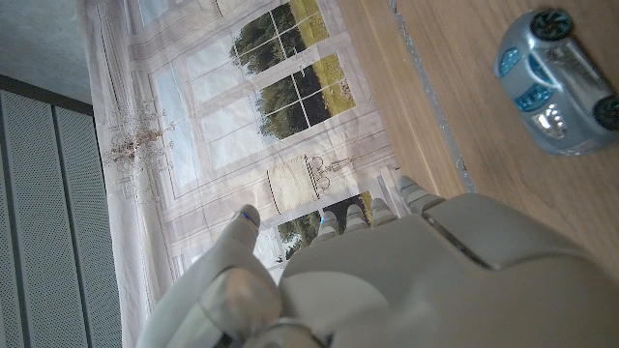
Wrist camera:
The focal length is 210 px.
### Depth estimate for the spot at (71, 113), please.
51.8 in

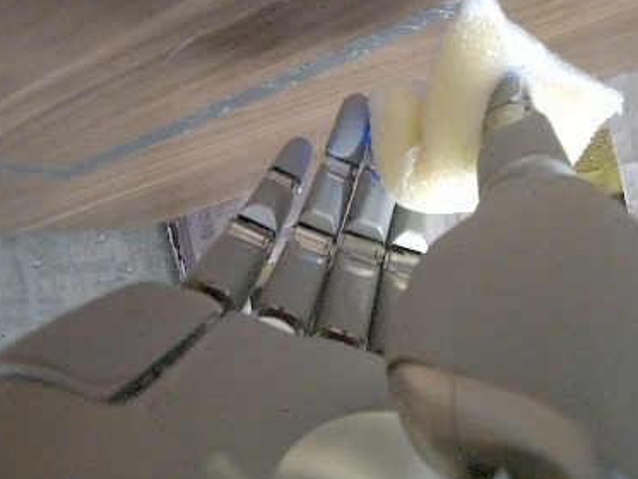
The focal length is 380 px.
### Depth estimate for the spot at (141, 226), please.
25.1 in

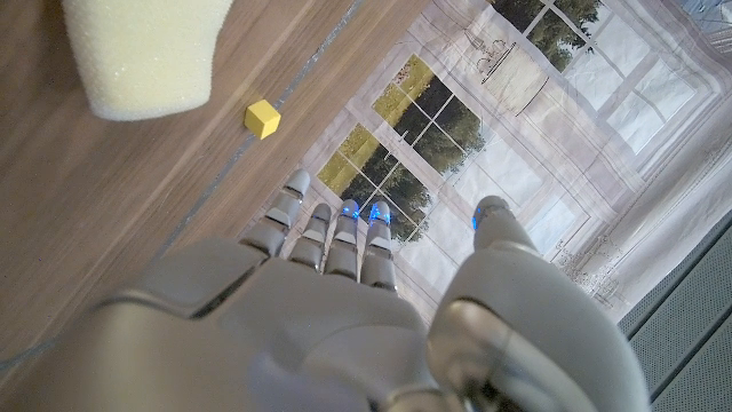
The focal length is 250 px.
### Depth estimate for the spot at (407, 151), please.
23.7 in

